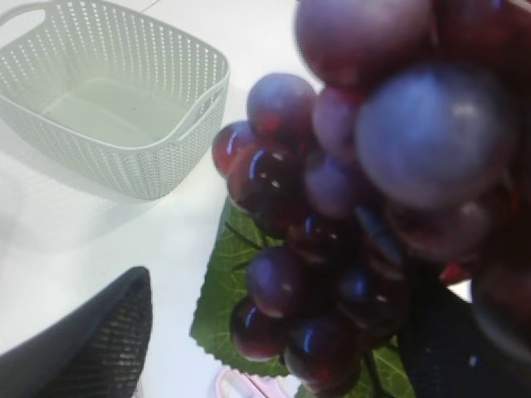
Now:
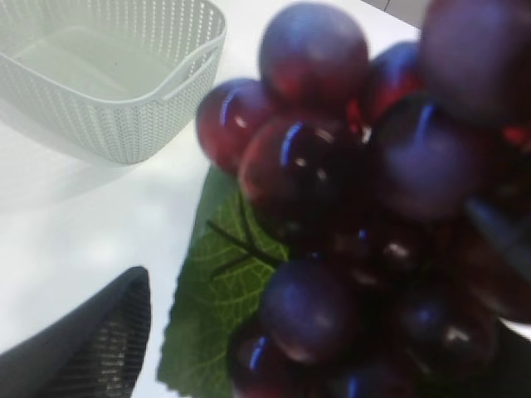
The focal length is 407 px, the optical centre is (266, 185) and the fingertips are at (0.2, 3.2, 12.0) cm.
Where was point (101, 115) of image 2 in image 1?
[125, 160]
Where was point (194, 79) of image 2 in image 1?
[204, 118]
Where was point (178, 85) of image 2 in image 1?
[191, 126]
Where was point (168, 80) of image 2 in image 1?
[181, 123]
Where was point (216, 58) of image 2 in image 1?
[222, 97]
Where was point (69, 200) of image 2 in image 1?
[101, 234]
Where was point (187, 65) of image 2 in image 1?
[198, 107]
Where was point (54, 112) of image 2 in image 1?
[84, 160]
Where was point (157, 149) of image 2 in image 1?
[176, 184]
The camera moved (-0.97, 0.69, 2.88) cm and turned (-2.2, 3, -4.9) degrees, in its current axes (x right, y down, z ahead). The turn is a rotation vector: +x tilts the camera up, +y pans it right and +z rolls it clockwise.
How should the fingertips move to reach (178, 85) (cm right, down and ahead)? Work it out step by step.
Same point in image 1: (191, 126)
Lens distortion: small
Corrected for the turn = (191, 126) rotated by (2.2, -3, 4.9) degrees = (174, 102)
Shift in y = 102 - 85 = 17 px
Pixels from centre = 102 - 185 = -83 px
Depth = (focal length × move down - pixels from centre × move ahead) / shift = (407 × 0.69 - (-83) × 2.88) / 17 = (280.83 - (-239.04)) / 17 = 519.87 / 17 = 30.6 cm
Right of the camera = (x - centre x) × depth / focal length = (178 - 266) × 30.6 / 407 = -6.6 cm
Down from the camera = (y - centre y) × depth / focal length = (85 - 185) × 30.6 / 407 = -7.5 cm
From the fingertips = (right, down, depth) - fingertips = (-6.6, -7.5, 30.6) - (0.2, 3.2, 12.0) = (-6.8, -10.7, 18.6) cm
Would closing now pinch that exact spot? no
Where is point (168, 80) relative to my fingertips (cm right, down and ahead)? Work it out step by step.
Same point in image 1: (181, 123)
Lens distortion: small
Corrected for the turn = (181, 123) rotated by (2.2, -3, 4.9) degrees = (164, 98)
Shift in y = 98 - 80 = 18 px
Pixels from centre = 98 - 185 = -87 px
Depth = (focal length × move down - pixels from centre × move ahead) / shift = (407 × 0.69 - (-87) × 2.88) / 18 = (280.83 - (-250.56)) / 18 = 531.39 / 18 = 29.5 cm
Right of the camera = (x - centre x) × depth / focal length = (168 - 266) × 29.5 / 407 = -7.1 cm
Down from the camera = (y - centre y) × depth / focal length = (80 - 185) × 29.5 / 407 = -7.6 cm
From the fingertips = (right, down, depth) - fingertips = (-7.1, -7.6, 29.5) - (0.2, 3.2, 12.0) = (-7.3, -10.8, 17.5) cm
Would closing now pinch that exact spot? no
